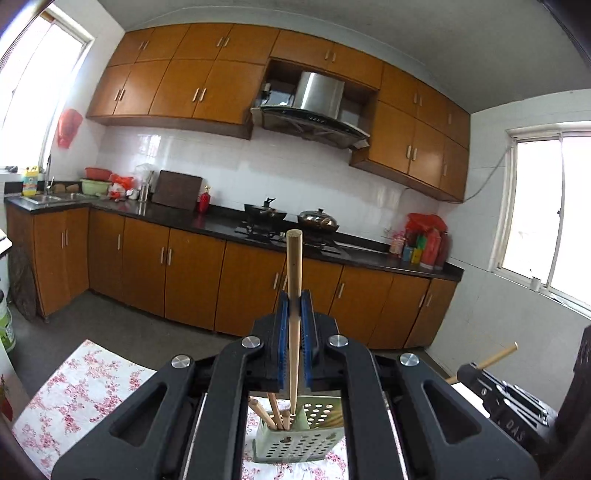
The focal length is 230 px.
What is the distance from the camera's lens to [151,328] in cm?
128.4

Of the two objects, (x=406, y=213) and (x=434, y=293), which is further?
(x=406, y=213)

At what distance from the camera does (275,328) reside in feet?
0.301

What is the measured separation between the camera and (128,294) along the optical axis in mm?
1318

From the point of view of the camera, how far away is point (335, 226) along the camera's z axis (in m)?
1.623

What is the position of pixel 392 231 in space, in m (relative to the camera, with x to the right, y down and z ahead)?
(0.944, -0.081, 2.077)

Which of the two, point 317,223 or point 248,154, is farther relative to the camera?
point 248,154

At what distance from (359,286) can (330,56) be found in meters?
1.787

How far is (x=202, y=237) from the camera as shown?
1.313 m

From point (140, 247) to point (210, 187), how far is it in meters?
0.800

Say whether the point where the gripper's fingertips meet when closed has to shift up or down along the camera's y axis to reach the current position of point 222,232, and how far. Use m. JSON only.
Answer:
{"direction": "up", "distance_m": 0.079}

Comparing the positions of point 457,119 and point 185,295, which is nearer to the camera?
point 185,295

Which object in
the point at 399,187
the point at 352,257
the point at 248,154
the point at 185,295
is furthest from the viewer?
the point at 399,187

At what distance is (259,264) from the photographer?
1391 millimetres

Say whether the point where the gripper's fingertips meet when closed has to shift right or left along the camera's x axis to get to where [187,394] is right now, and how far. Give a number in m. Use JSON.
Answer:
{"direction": "left", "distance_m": 0.034}

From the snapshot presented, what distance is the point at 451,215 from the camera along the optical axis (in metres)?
1.902

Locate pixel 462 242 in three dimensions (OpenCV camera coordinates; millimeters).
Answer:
(1548, 18, 1691)

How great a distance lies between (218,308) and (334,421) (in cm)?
130.5

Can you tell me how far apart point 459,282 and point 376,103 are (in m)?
1.685

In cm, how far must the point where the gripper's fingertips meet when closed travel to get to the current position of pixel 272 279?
131.3

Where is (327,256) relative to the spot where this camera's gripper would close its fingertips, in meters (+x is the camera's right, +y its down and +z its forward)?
(0.203, 0.066, 1.297)

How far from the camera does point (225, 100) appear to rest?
1.351 metres

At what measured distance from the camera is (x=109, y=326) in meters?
1.075

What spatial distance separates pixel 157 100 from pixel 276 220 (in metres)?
1.357

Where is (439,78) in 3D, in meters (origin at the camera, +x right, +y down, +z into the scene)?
(1.446, -1.617, 1.496)

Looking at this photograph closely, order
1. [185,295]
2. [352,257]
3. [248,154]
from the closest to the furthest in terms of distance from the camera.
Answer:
[185,295] < [352,257] < [248,154]

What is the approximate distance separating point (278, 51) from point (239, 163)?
101.0 cm
